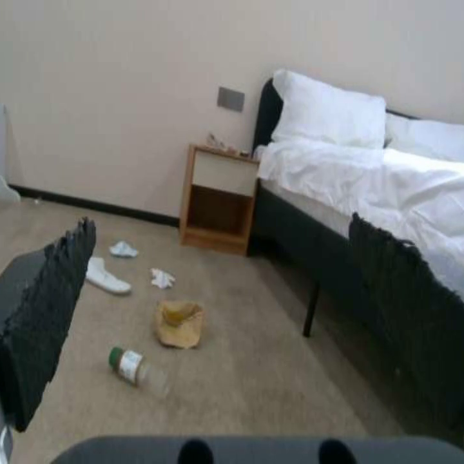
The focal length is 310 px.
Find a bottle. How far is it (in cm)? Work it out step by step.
Location: (131, 366)
Edges: (110, 352), (169, 390)
Apparent size = √((169 − 110)² + (390 − 352)²) = 70 px
Physical size ≈ 17.2 cm
Distance from the camera = focal length × physical size / apparent size = 310 × 17.2 / 70 = 76.2 cm
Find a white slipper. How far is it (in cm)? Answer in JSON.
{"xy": [98, 276], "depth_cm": 122.0}
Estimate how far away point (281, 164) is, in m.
1.52
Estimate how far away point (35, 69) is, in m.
1.87
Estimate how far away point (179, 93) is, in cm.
200.9
